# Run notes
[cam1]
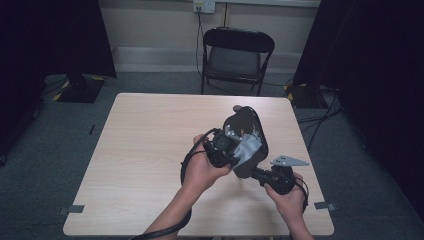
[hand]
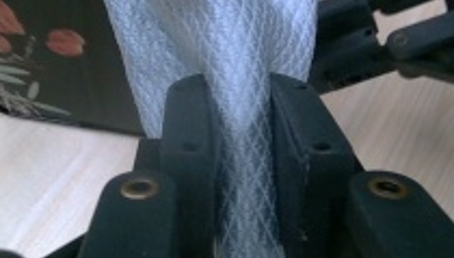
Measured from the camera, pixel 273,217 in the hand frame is 9.0 centimeters away.
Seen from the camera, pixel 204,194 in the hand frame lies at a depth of 7.3 centimeters.
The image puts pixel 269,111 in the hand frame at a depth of 8.8 centimeters.
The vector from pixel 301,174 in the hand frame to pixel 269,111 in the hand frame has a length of 2.0 centimeters.
